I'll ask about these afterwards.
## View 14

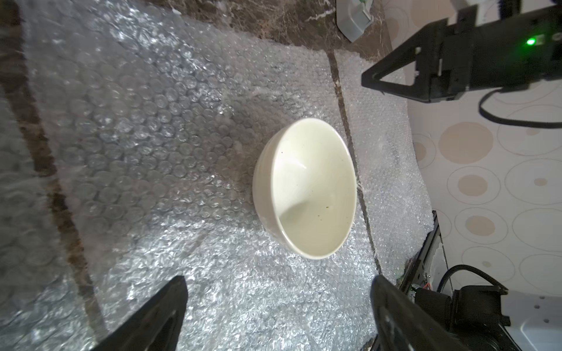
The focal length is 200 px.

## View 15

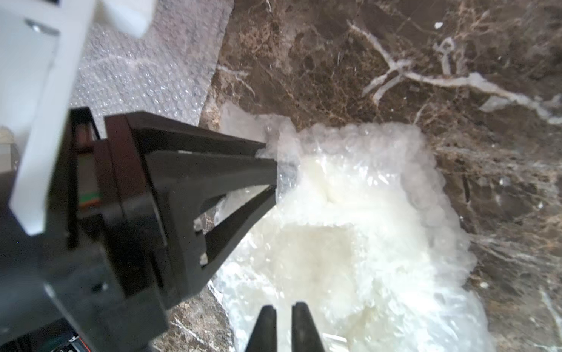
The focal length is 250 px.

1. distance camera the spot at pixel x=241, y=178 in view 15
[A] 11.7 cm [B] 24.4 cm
A
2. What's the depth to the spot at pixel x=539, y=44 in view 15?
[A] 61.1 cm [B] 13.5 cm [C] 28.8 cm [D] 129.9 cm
B
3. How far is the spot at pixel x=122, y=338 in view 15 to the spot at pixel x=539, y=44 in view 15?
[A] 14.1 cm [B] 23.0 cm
B
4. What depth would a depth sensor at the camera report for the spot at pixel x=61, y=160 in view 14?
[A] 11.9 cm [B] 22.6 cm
A
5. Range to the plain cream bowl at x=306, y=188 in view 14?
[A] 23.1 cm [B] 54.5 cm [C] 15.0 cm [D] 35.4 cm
A
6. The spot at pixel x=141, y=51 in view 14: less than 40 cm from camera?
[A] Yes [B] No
A
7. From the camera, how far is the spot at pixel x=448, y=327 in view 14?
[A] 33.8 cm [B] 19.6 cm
A
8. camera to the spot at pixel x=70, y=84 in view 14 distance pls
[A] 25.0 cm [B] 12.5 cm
B
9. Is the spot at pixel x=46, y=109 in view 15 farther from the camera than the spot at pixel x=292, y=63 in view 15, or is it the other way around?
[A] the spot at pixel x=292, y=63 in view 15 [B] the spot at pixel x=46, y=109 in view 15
A
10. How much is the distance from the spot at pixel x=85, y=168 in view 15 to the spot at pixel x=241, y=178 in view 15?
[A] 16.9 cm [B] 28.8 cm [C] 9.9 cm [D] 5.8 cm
D
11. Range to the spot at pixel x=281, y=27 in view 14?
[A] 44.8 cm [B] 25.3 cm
B
